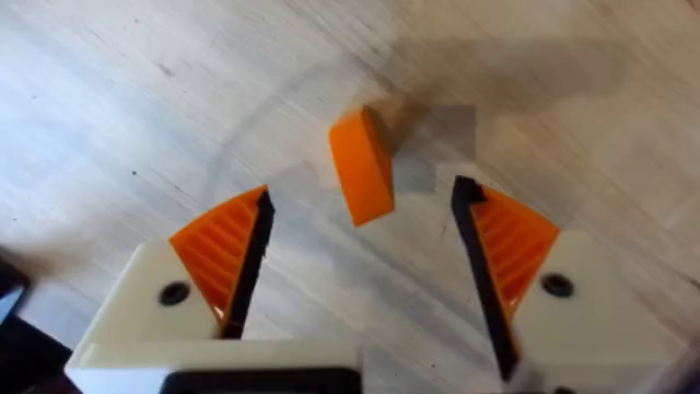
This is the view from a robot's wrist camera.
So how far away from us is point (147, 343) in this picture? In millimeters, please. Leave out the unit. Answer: 101
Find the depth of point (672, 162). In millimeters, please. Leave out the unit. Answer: 254
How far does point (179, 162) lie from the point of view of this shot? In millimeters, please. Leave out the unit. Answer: 268
